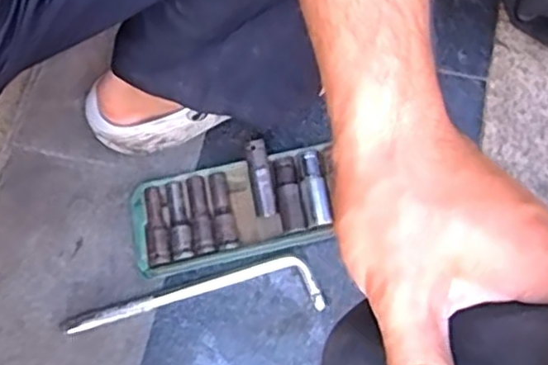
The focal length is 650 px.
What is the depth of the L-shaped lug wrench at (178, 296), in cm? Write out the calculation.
Edges: (64, 323), (325, 298)
Physical size across the line of sight: about 26.1 cm
Size in the image = sqrt((325 - 64)^2 + (323 - 298)^2) = 262 px
Distance = focal length * physical size / size in the image = 650 * 26.1 / 262 = 64.8 cm
